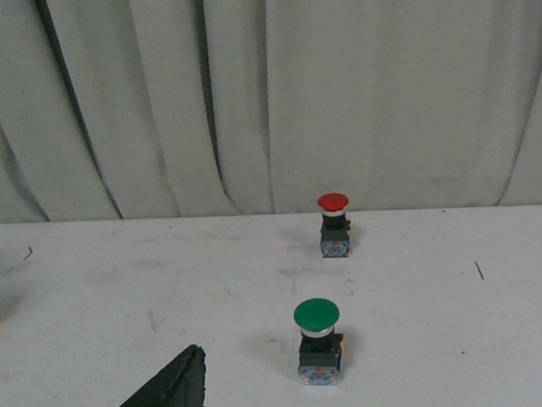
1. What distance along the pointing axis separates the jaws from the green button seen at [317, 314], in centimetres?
23.9
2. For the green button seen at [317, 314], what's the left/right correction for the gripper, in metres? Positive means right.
-0.031
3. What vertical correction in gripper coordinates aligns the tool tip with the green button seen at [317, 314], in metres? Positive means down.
0.185
